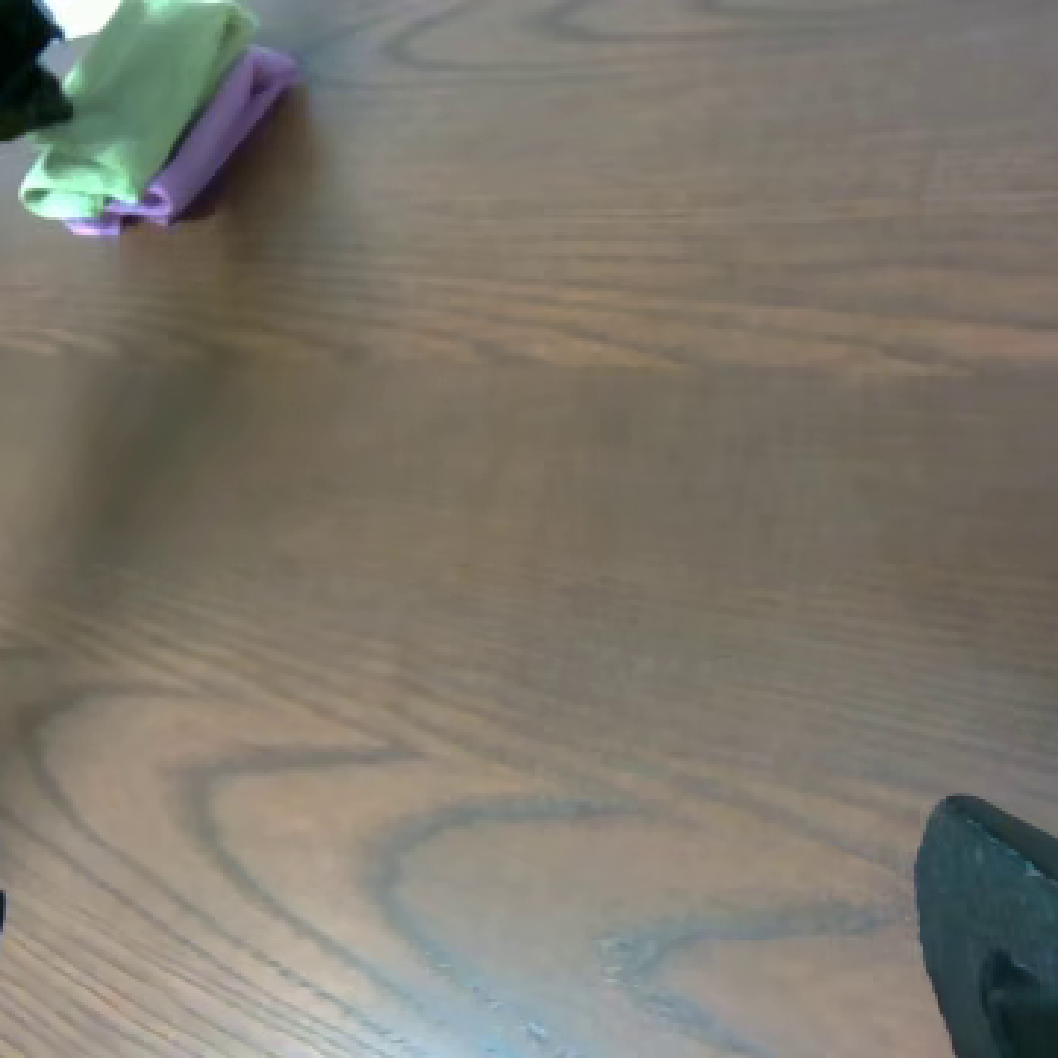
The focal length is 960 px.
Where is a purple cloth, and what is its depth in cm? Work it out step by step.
Pixel: (263, 74)
Edge pixels: (108, 234), (289, 57)
Apparent span = sqrt((289 - 108)^2 + (234 - 57)^2) = 253 px
True span ≈ 17.0 cm
Depth = focal length * true span / apparent span = 960 * 17.0 / 253 = 64.5 cm
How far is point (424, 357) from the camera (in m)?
0.460
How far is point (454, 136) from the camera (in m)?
0.537
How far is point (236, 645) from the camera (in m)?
0.422
